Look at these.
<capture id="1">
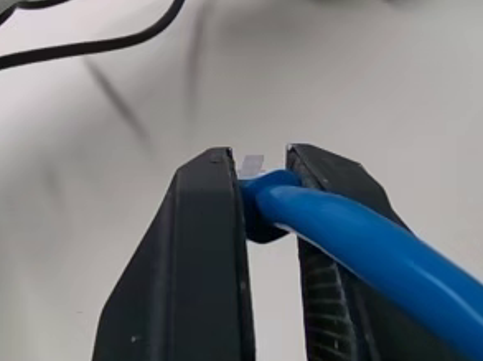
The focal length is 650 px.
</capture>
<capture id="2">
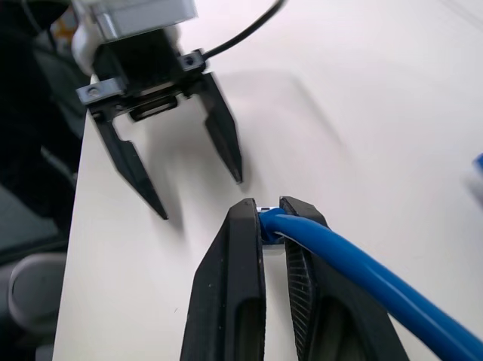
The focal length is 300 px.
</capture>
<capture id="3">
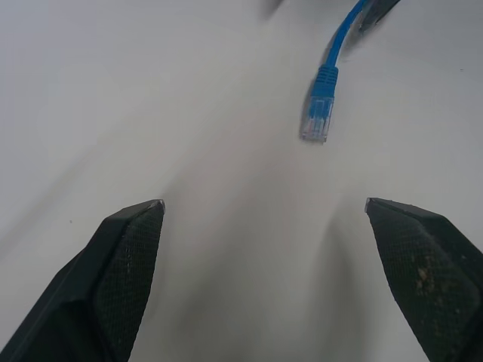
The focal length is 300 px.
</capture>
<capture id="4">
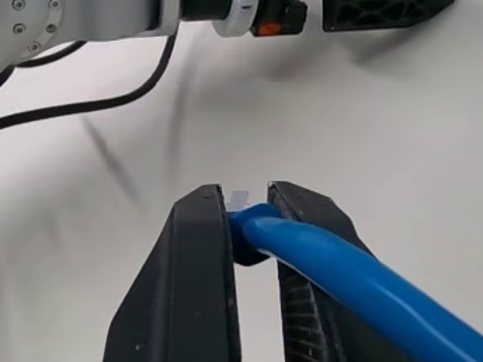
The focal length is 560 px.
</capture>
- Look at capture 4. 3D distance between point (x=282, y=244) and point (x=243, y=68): 10.9 in
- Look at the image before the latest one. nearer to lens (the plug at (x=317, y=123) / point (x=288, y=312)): point (x=288, y=312)
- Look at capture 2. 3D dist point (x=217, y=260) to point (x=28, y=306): 13.2 in
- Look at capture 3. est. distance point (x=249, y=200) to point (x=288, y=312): 1.9 in
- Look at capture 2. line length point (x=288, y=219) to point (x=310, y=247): 0.4 in
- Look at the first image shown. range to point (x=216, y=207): 3.0 in
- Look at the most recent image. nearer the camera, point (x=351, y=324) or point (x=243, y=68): point (x=351, y=324)
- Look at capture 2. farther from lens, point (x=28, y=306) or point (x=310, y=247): point (x=28, y=306)
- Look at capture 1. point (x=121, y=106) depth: 13.2 in
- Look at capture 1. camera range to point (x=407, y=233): 2.5 in
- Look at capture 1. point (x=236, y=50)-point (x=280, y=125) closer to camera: point (x=280, y=125)
